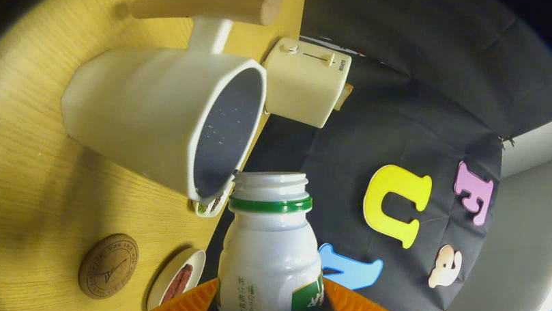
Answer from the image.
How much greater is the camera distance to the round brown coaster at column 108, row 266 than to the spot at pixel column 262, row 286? 6.3 cm
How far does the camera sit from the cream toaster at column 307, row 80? 36.8 cm
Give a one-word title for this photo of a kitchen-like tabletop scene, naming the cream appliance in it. Toaster
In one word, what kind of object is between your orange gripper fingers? Bottle
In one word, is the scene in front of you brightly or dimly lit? Brightly
